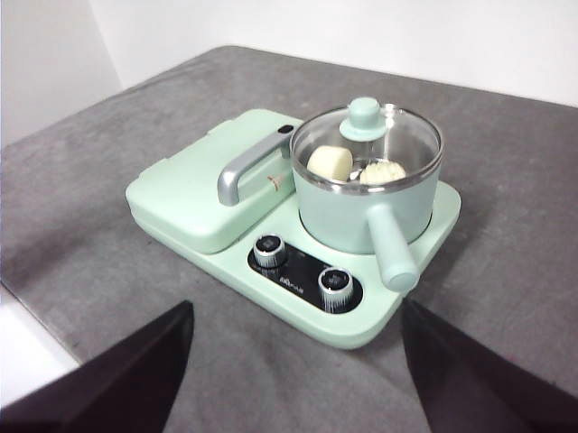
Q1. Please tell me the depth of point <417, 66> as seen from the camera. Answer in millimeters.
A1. 842

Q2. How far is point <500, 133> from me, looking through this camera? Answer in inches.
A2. 26.1

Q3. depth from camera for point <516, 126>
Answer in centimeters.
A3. 67.2

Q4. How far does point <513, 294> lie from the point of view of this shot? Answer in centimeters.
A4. 43.6

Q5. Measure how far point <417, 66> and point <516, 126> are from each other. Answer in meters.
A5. 0.260

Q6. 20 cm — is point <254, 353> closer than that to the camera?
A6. No

